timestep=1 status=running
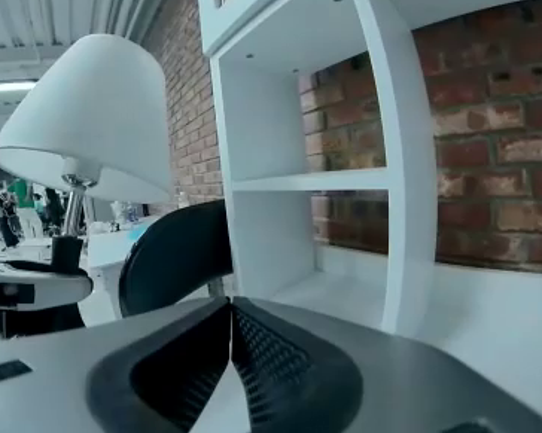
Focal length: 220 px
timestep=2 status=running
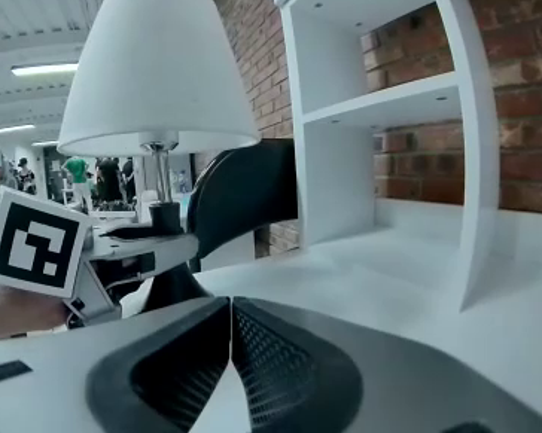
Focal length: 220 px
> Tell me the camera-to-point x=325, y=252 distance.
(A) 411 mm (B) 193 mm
A
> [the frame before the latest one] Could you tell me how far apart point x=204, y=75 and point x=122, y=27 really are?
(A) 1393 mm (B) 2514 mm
A
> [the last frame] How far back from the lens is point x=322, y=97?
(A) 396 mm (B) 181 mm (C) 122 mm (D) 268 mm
A
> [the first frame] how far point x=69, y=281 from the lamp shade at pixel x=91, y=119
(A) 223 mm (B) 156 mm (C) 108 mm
B
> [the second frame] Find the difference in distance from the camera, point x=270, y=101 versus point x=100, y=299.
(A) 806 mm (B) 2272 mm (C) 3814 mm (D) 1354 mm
A
